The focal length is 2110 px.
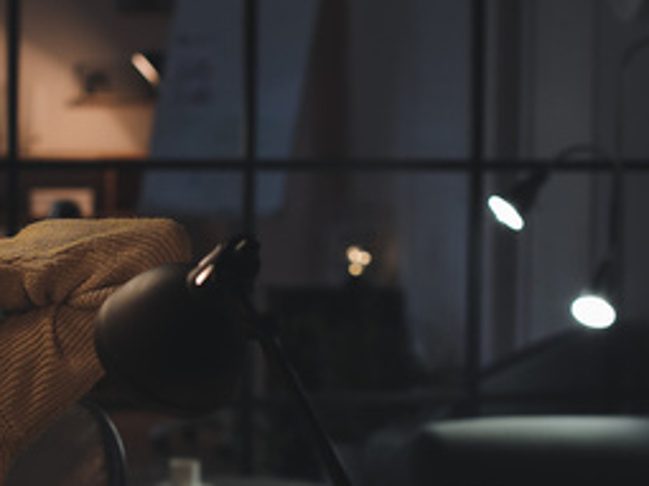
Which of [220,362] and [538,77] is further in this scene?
[538,77]

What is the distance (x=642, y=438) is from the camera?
201 inches

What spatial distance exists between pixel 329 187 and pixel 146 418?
76 centimetres

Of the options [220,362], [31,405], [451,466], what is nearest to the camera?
[220,362]

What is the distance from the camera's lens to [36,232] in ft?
7.20

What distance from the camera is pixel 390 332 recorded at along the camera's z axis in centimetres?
541

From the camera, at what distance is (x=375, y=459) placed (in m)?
5.33

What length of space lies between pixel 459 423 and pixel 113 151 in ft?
3.60

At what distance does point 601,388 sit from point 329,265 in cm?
81

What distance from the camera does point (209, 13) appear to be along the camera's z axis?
529 cm

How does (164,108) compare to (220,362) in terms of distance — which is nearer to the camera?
(220,362)

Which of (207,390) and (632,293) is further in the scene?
(632,293)

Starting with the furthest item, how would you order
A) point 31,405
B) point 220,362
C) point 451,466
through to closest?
point 451,466 > point 31,405 > point 220,362

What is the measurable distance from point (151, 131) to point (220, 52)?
261mm

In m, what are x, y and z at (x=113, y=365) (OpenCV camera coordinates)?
(-0.15, 0.09, 1.52)

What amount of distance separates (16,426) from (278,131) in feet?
10.8

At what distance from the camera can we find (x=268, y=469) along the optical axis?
17.5ft

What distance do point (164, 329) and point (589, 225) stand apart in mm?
4085

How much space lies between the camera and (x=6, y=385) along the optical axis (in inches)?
82.6

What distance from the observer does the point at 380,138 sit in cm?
540

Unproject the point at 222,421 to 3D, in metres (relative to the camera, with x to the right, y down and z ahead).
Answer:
(-0.26, 0.45, 5.33)

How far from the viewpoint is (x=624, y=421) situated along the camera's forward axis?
17.0ft

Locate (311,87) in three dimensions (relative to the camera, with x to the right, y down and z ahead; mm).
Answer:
(-33, -392, 5352)
